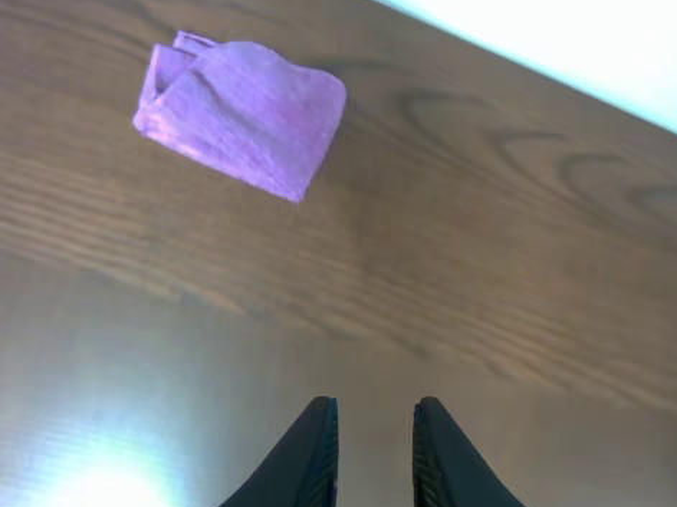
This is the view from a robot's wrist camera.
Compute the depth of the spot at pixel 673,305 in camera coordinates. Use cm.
53.2 centimetres
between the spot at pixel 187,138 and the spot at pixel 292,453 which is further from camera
The spot at pixel 187,138
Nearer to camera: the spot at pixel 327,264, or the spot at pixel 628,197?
The spot at pixel 327,264
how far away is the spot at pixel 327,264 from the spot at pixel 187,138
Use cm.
16.4 centimetres
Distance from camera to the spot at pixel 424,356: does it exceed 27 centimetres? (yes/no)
Yes
